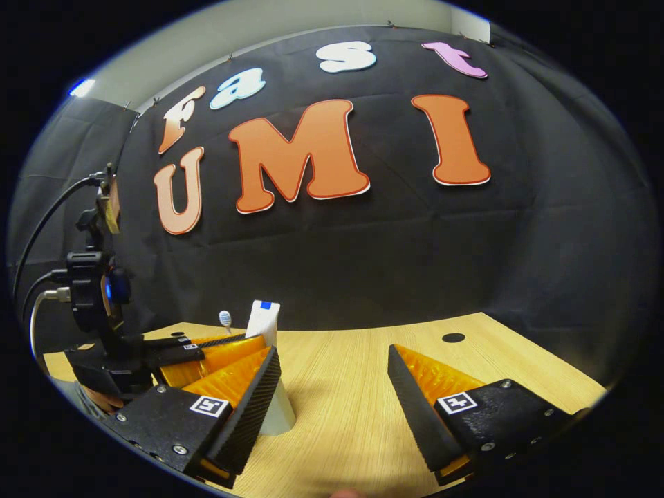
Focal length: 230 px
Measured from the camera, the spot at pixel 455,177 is 44.3 cm away.
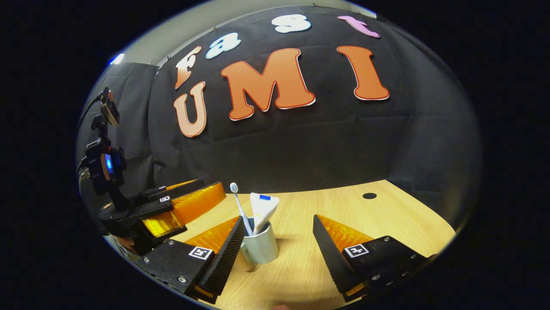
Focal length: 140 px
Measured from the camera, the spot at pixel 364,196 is 40.4 cm away.
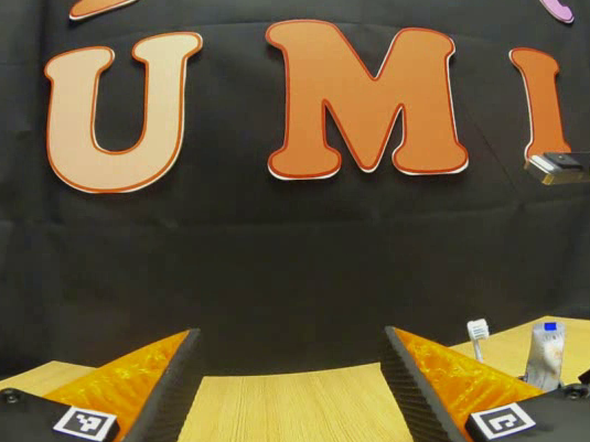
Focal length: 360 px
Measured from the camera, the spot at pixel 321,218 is 59.8 cm away.
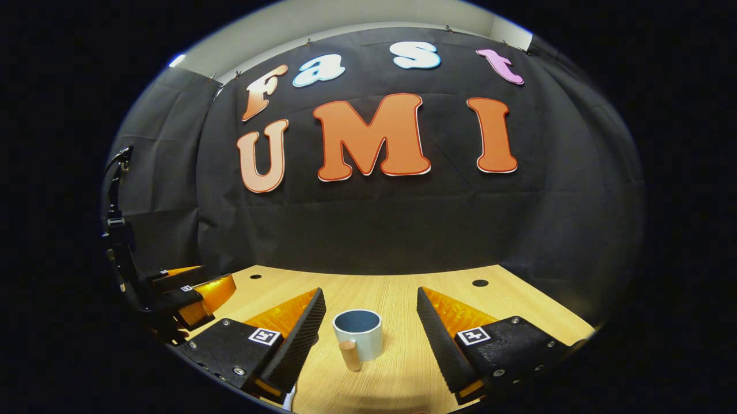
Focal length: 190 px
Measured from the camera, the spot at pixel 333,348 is 27.0 cm away.
